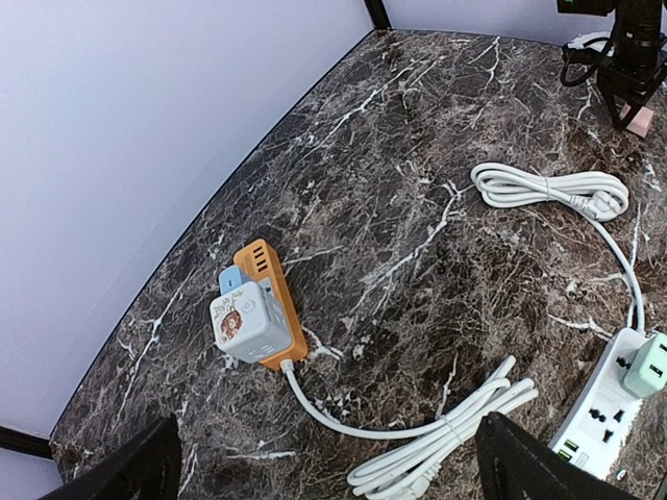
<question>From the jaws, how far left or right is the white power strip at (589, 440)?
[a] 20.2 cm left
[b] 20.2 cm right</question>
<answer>b</answer>
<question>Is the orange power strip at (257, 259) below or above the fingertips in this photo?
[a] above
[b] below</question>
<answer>a</answer>
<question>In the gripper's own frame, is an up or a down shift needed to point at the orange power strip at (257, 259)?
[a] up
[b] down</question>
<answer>b</answer>
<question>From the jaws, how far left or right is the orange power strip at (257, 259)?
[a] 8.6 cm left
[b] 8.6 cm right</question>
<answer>a</answer>
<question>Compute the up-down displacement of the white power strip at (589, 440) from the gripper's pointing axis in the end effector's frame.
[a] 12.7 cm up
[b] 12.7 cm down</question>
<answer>b</answer>
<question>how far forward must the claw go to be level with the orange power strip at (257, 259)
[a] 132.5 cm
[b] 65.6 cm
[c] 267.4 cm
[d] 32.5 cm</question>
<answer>d</answer>
